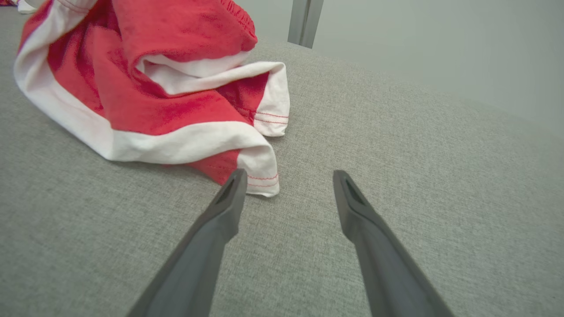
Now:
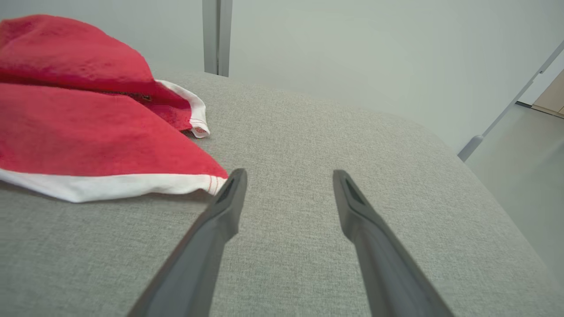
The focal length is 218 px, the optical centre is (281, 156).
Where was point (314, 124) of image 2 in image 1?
[440, 121]
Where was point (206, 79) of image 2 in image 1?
[307, 53]
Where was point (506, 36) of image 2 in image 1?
out of view
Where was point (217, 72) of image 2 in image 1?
[300, 42]
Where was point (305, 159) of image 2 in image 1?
[440, 167]
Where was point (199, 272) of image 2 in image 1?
on the gripper
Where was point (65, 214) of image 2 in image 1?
[186, 200]
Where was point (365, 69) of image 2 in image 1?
[480, 54]
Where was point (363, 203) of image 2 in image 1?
on the gripper
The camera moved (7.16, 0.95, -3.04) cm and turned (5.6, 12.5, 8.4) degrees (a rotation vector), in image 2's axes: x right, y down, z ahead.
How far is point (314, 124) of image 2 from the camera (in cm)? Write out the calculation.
Same point in image 1: (440, 121)
Lens distortion: small
Corrected for the turn = (440, 121) rotated by (-5.6, -12.5, -8.4) degrees = (371, 129)
Shift in x = 371 - 314 = 57 px
Pixels from centre = 371 - 281 = 90 px
Depth = (focal length * move right - pixels from centre * move ahead) / shift = (218 * 7.16 - 90 * (-3.04)) / 57 = (1560.88 - (-273.6)) / 57 = 1834.48 / 57 = 32.2 cm
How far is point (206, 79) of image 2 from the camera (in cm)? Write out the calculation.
Same point in image 1: (307, 53)
Lens distortion: small
Corrected for the turn = (307, 53) rotated by (-5.6, -12.5, -8.4) degrees = (246, 78)
Shift in x = 246 - 206 = 40 px
Pixels from centre = 246 - 281 = -35 px
Depth = (focal length * move right - pixels from centre * move ahead) / shift = (218 * 7.16 - (-35) * (-3.04)) / 40 = (1560.88 - 106.4) / 40 = 1454.48 / 40 = 36.4 cm
